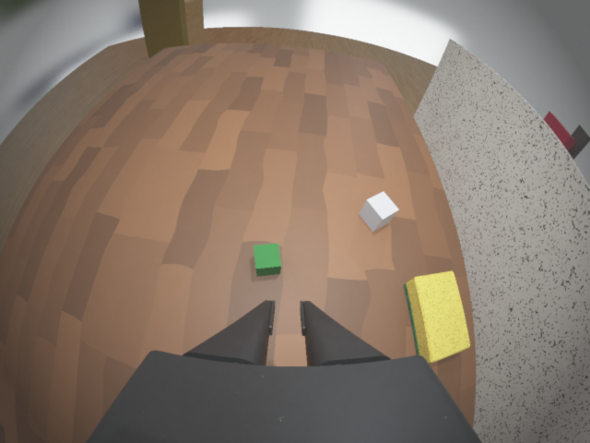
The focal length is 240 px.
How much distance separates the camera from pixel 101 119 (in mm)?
393

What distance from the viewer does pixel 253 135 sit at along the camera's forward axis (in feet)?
1.25

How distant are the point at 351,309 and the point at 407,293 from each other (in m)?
0.07

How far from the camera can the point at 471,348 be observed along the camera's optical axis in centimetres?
22.6

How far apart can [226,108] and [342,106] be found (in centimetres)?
24.6

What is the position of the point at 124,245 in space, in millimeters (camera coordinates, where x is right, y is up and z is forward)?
(-225, -32, 255)

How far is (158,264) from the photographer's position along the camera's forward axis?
250 millimetres

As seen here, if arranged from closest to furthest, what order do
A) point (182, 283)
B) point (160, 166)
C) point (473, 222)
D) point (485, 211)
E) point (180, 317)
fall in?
1. point (180, 317)
2. point (182, 283)
3. point (160, 166)
4. point (485, 211)
5. point (473, 222)

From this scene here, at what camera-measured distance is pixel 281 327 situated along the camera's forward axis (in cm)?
23.3

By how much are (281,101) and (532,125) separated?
56.6 centimetres

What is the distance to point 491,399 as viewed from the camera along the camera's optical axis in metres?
0.28

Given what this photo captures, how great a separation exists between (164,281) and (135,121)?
0.37m

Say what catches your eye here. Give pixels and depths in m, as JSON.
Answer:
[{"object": "sponge", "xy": [436, 316], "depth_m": 0.221}, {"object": "cube", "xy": [267, 259], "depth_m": 0.243}]

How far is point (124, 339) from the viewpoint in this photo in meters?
0.20

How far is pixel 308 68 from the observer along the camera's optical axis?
1.849 ft

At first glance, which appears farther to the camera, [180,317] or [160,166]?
[160,166]

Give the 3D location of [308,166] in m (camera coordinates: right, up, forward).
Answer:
(0.021, 0.084, 0.355)

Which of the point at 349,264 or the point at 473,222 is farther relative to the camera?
the point at 473,222
